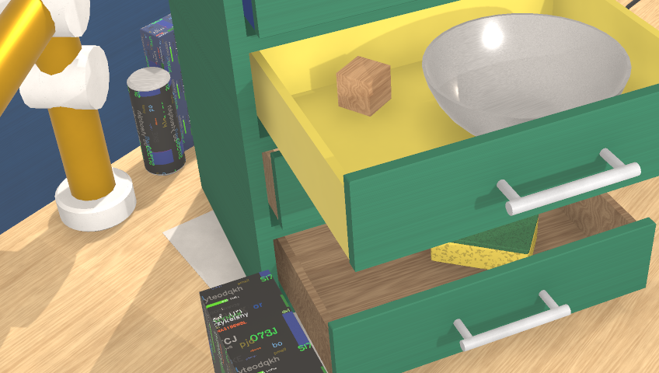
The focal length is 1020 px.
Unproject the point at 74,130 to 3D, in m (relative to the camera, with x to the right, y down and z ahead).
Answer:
(-0.288, -0.064, 1.153)

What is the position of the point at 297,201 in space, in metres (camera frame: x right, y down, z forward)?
(-0.031, 0.015, 0.990)

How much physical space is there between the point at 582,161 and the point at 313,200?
0.730 ft

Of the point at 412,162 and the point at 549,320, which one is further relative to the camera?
the point at 549,320

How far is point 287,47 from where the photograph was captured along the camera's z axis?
96.6cm

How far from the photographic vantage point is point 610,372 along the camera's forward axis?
0.994 m

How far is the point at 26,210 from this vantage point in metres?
1.476

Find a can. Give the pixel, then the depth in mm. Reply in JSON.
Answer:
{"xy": [156, 120], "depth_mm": 1249}

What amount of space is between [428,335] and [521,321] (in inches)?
3.50

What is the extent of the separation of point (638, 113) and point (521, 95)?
169 mm

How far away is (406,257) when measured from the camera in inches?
44.02

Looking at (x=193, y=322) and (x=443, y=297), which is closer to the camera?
(x=443, y=297)

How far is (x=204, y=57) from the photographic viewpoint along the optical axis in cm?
100.9

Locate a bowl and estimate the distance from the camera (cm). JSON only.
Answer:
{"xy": [521, 69], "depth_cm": 97.3}

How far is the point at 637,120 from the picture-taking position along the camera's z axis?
31.99 inches

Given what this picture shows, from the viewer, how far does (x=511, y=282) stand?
0.973 metres

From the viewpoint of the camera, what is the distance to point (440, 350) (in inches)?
38.95

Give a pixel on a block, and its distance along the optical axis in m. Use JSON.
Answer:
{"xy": [364, 85], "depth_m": 0.941}

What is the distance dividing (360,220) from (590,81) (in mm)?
303

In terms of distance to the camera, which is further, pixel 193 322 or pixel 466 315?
pixel 193 322
